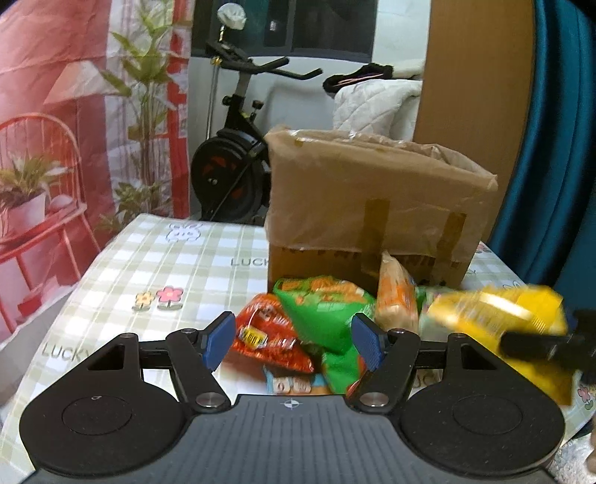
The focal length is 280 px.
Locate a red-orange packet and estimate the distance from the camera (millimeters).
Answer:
(268, 331), 284 millimeters

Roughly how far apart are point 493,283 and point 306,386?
0.482m

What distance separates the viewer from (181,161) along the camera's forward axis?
107.5 cm

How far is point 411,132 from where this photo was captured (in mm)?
827

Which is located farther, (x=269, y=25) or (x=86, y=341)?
(x=269, y=25)

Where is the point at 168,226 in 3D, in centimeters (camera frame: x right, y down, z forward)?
(-26.9, -5.4, 56.1)

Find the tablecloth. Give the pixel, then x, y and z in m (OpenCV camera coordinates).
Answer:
(149,268), at (-0.248, 0.030, 0.435)

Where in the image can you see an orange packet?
(397, 298)

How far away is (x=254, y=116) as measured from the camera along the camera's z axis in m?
1.196

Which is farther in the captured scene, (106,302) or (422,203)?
(106,302)

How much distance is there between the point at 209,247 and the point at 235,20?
1555 millimetres

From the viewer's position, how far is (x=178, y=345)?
0.086m

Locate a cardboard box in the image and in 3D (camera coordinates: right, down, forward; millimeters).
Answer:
(373, 201), at (92, -58, 310)

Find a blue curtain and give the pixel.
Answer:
(551, 149)

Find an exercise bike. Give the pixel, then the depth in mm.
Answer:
(235,164), 1285 mm

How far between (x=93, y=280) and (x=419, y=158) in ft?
1.711

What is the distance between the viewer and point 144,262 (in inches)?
17.55

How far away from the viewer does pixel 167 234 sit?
53.1 cm

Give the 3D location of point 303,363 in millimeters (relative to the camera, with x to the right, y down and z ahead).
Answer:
(10, 108, 254)

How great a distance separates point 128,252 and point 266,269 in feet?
0.884

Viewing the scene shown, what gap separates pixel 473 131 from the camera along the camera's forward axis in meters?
0.586

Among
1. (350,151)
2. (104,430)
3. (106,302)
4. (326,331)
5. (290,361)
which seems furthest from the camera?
(106,302)

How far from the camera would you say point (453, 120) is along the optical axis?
1.965 feet
